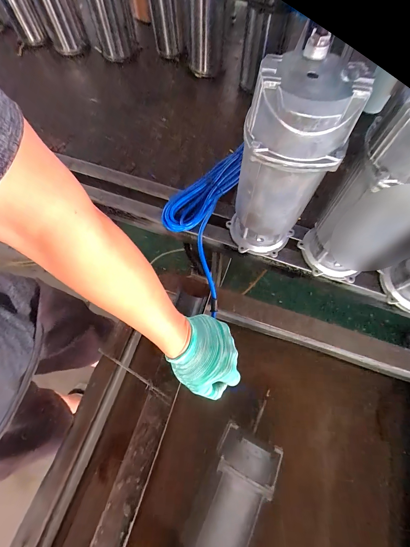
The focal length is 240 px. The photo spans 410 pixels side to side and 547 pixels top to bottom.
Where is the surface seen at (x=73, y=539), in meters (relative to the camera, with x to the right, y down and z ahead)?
(-0.282, 0.572, 0.524)

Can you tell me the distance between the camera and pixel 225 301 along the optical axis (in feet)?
1.533

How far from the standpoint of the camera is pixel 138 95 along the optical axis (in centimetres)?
82.6

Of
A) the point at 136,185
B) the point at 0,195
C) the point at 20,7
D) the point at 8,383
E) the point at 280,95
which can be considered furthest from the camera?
the point at 20,7

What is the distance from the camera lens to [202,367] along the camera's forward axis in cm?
35.3

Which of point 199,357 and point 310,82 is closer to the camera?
point 310,82

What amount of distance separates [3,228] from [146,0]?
1.055 meters

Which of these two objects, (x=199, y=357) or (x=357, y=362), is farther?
(x=357, y=362)

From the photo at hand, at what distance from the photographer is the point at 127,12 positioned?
759 mm

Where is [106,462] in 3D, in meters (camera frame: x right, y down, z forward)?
(-0.245, 0.470, 0.606)

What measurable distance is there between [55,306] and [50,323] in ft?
0.135

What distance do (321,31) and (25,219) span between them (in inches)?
13.62

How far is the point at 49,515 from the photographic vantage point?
355mm

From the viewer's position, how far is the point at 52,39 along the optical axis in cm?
84.1

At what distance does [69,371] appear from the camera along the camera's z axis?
1.106m

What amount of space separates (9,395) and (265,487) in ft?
1.439

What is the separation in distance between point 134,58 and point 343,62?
0.826 meters

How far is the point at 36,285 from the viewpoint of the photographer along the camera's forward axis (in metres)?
0.461

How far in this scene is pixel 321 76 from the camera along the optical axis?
273 mm

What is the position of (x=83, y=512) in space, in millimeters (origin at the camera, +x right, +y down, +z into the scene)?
(-276, 542, 553)

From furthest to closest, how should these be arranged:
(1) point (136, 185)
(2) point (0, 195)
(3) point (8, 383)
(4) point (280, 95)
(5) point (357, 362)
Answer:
1. (1) point (136, 185)
2. (5) point (357, 362)
3. (3) point (8, 383)
4. (4) point (280, 95)
5. (2) point (0, 195)

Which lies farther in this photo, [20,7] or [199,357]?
[20,7]

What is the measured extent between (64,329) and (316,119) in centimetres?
54.1
